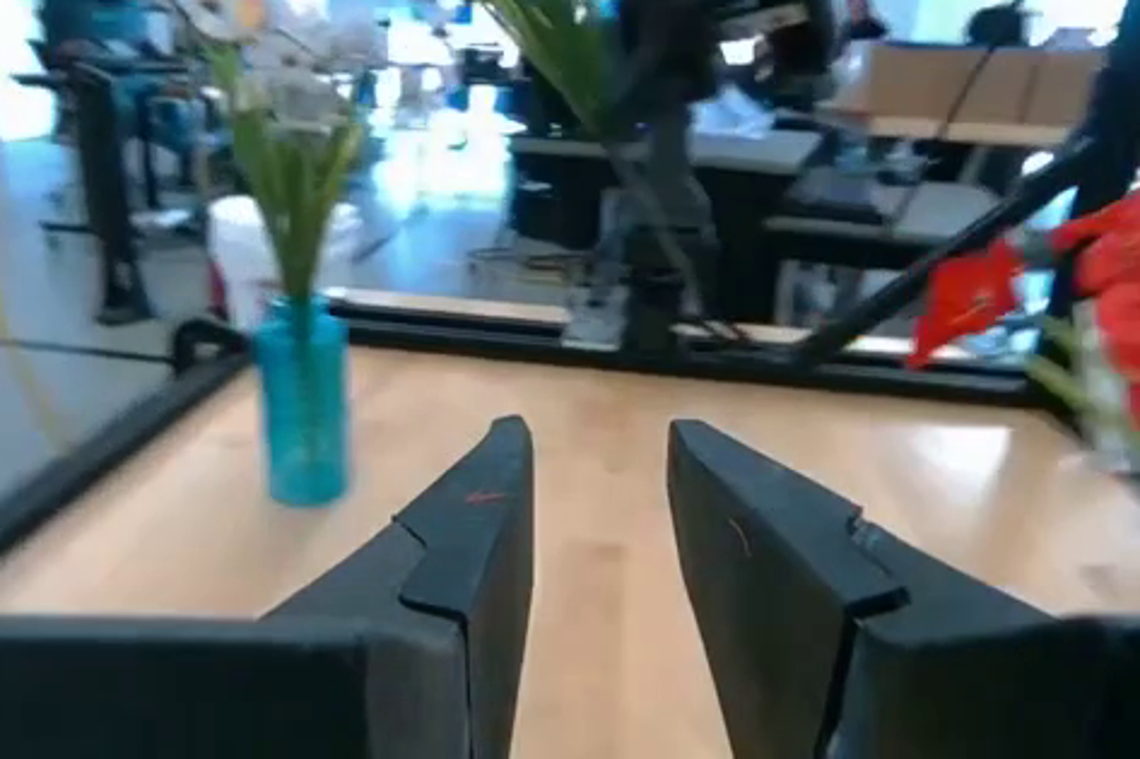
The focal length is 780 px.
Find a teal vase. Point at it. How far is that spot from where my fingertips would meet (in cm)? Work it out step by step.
Where the fingertips would meet: pixel (602, 469), depth ~ 11.0 cm
Teal vase: pixel (300, 338), depth ~ 48.9 cm
Forward = object depth - fingertip depth = 48.9 - 11.0 = 37.9 cm
Right of the fingertips ~ -15.4 cm
Down from the fingertips ~ -1.6 cm
Total distance = sqrt(forward**2 + right**2 + down**2) = sqrt(37.9**2 + (-15.4)**2 + (-1.6)**2) = 40.9 cm
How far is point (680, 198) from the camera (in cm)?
70.3
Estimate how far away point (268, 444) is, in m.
0.51
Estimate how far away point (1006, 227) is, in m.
0.68
